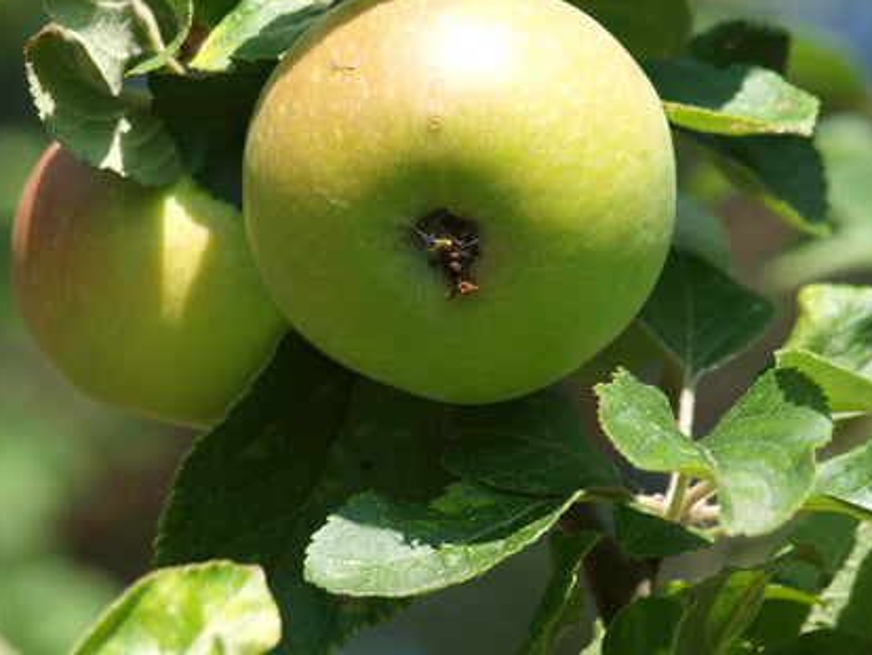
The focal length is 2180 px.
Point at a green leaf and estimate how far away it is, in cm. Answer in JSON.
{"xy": [424, 540], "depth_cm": 36.7}
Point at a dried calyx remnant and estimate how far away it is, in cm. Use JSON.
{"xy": [449, 249], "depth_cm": 36.4}
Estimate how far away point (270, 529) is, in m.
0.408
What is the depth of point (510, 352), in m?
0.376
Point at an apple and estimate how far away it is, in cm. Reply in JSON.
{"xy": [460, 186], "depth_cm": 36.6}
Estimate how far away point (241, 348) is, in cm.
42.2
